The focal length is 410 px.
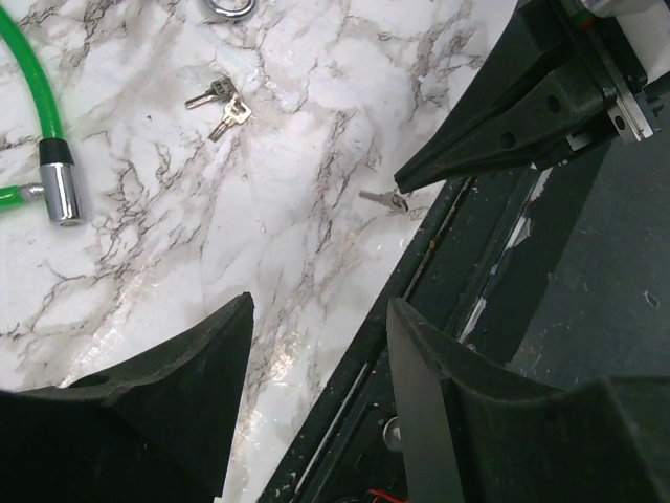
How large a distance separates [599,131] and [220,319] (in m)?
0.195

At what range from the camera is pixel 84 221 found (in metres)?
0.293

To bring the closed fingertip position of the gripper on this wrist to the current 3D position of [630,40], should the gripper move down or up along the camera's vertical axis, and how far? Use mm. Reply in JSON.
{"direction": "up", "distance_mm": 97}

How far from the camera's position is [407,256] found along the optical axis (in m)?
0.372

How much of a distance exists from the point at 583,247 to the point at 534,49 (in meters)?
0.334

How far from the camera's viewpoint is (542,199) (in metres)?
0.417

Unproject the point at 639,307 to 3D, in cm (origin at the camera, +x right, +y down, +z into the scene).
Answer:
(33.4, 5.6, 45.0)

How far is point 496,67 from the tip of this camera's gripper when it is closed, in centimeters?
13.2

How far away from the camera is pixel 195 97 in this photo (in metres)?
0.320

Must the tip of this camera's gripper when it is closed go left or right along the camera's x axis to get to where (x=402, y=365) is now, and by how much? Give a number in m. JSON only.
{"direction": "right", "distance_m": 0.025}

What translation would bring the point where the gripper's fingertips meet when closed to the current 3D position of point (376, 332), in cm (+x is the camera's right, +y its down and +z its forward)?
(4.0, 4.8, 21.3)

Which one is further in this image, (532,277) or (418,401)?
(532,277)

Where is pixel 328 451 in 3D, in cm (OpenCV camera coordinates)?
(-0.8, 16.3, 34.2)

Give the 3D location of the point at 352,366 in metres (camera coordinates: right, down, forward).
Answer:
(0.012, 0.094, 0.353)

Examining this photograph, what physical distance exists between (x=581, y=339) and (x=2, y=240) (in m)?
0.514

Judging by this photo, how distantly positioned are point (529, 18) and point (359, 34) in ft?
0.792

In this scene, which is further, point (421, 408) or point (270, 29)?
point (270, 29)

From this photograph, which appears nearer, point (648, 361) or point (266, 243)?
point (266, 243)

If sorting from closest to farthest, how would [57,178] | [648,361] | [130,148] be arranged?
[57,178], [130,148], [648,361]

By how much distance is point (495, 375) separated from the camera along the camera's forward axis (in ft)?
0.259

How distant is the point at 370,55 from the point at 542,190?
0.219 m

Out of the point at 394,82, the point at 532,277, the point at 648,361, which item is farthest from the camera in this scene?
the point at 648,361

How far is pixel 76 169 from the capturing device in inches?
11.57

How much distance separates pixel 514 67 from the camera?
17.2 centimetres

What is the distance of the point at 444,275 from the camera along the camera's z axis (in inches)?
15.02

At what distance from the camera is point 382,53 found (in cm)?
37.3

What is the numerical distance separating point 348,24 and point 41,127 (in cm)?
26.0
